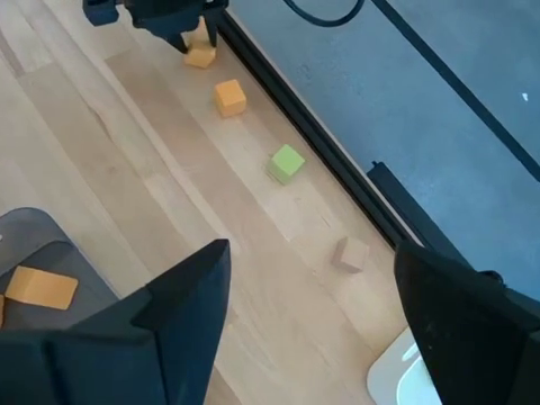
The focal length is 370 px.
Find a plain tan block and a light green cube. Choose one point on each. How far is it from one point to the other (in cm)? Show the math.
Plain tan block: pixel (37, 287), depth ~ 33.7 cm
Light green cube: pixel (285, 163), depth ~ 42.3 cm
Difference across the image ~ 26.4 cm
Depth difference = 42.3 - 33.7 = 8.6 cm
Straight-line distance = sqrt(difference across the image**2 + depth difference**2) = sqrt(26.4**2 + 8.6**2) = 27.8 cm
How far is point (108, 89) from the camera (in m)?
0.436
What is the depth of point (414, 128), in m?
1.565
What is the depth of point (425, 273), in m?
0.087
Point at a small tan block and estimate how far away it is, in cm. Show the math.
Position in the image: (230, 97)
Opposite edges: (226, 82), (235, 114)
Apparent size = sqrt((235 - 226)**2 + (114 - 82)**2) = 33 px
Real size ~ 3.8 cm
Depth = focal length * real size / apparent size = 370 * 3.8 / 33 = 42.6 cm
